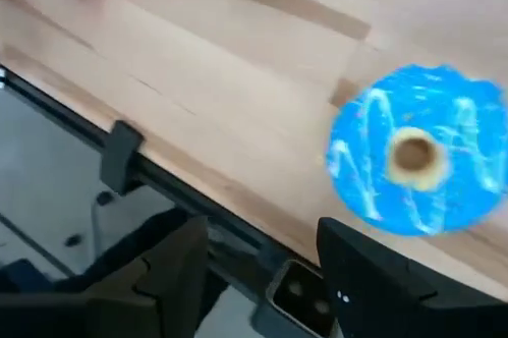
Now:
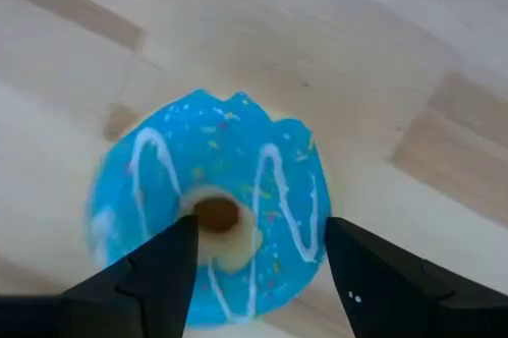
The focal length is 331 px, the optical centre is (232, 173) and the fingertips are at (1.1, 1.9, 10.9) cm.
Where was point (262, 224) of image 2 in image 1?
[453, 158]
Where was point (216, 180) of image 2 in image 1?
[419, 124]
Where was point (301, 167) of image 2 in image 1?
[492, 114]
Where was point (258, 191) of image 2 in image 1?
[452, 132]
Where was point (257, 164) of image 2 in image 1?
[454, 112]
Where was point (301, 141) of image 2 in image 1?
[493, 95]
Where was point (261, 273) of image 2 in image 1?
[449, 195]
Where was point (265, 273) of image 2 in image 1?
[453, 195]
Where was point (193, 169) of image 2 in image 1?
[404, 115]
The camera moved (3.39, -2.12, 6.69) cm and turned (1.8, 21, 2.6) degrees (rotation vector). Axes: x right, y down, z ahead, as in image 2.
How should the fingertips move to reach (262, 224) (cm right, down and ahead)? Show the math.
Same point in image 1: (453, 158)
Lens distortion: small
With the camera's turn undone = (453, 158) rotated by (-1.8, -21, -2.6) degrees = (306, 164)
Parallax in y = 164 − 224 = -60 px
Pixels from centre = 164 − 173 = -9 px
Depth = (focal length × move down − pixels from centre × move ahead) ÷ parallax = (331 × (-2.12) − (-9) × 6.69) ÷ (-60) = (-701.72 − (-60.21)) ÷ (-60) = -641.51 ÷ (-60) = 10.7 cm
Right of the camera = (x − centre x) × depth ÷ focal length = (262 − 232) × 10.7 ÷ 331 = 1.0 cm
Down from the camera = (y − centre y) × depth ÷ focal length = (224 − 173) × 10.7 ÷ 331 = 1.6 cm
Offset = (right, down, depth) − fingertips = (1.0, 1.6, 10.7) − (1.1, 1.9, 10.9) = (-0.1, -0.3, -0.2) cm
Between the fingers? yes
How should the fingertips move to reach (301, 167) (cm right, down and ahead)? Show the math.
Same point in image 1: (492, 114)
Lens distortion: small
With the camera's turn undone = (492, 114) rotated by (-1.8, -21, -2.6) degrees = (331, 127)
Parallax in y = 127 − 167 = -40 px
Pixels from centre = 127 − 173 = -46 px
Depth = (focal length × move down − pixels from centre × move ahead) ÷ parallax = (331 × (-2.12) − (-46) × 6.69) ÷ (-40) = (-701.72 − (-307.74)) ÷ (-40) = -393.98 ÷ (-40) = 9.8 cm
Right of the camera = (x − centre x) × depth ÷ focal length = (301 − 232) × 9.8 ÷ 331 = 2.0 cm
Down from the camera = (y − centre y) × depth ÷ focal length = (167 − 173) × 9.8 ÷ 331 = -0.2 cm
Offset = (right, down, depth) − fingertips = (2.0, -0.2, 9.8) − (1.1, 1.9, 10.9) = (0.9, -2.1, -1.1) cm
Between the fingers? no
